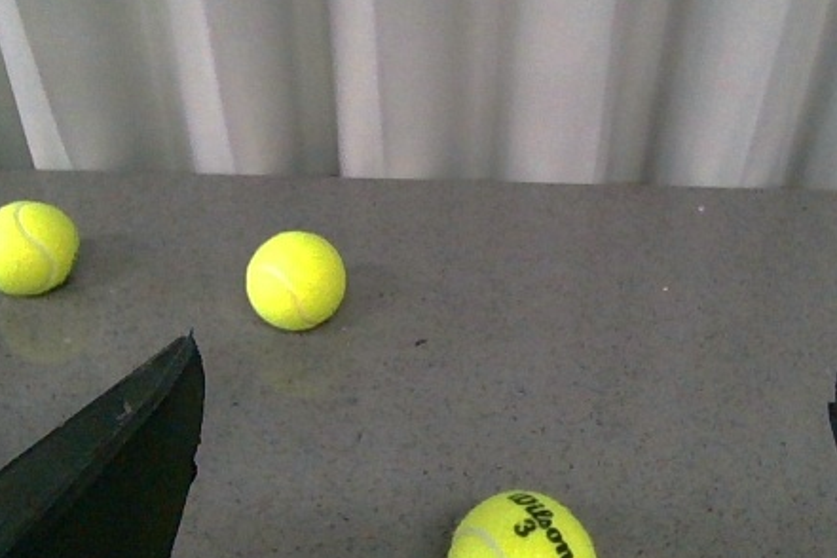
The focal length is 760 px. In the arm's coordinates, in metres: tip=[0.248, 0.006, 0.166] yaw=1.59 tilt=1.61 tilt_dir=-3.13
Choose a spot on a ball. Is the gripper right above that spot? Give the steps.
Ball: pixel (522, 557)
Spot straight below the gripper: below the image
Offset right in the image ≈ 0.022 m
Offset up in the image ≈ 0.134 m
Image right, in the arm's axes = (cos(yaw), sin(yaw)) = (cos(1.59), sin(1.59)) = (-0.019, 1.000)
Image up, in the arm's axes = (-sin(yaw), cos(yaw)) = (-1.000, -0.019)
Move = offset right × image right + offset up × image up = 0.022 × (-0.019, 1.000) + 0.134 × (-1.000, -0.019) = (-0.134, 0.019) m
Target = tip + move = (0.248, 0.006) + (-0.134, 0.019) = (0.114, 0.025) m
Distance to move = √((-0.134)² + 0.019²) = 0.135 m
Lined up (within 0.02 m)? 0.135 ≥ 0.02, so no
